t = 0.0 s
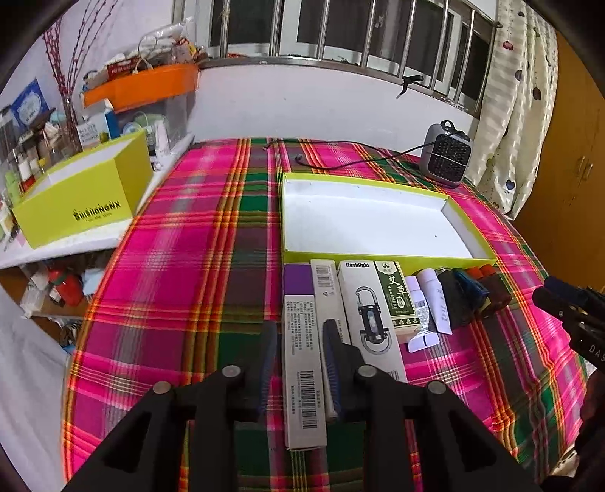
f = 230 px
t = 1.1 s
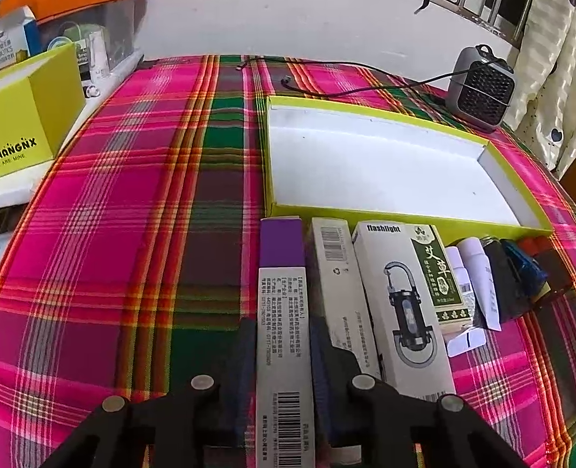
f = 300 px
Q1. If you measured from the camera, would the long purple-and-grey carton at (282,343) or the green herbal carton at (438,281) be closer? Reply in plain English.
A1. Going with the long purple-and-grey carton.

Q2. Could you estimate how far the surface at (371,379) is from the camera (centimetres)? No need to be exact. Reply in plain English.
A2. About 8 centimetres from the camera.

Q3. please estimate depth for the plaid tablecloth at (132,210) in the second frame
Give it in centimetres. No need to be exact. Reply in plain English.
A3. I'd estimate 19 centimetres.

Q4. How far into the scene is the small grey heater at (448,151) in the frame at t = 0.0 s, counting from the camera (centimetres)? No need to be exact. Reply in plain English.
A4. 38 centimetres, roughly.

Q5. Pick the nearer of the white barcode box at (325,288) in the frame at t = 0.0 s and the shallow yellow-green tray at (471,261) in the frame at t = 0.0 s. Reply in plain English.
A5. The white barcode box is in front.

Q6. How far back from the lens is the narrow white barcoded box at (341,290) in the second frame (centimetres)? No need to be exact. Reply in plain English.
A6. 13 centimetres, roughly.

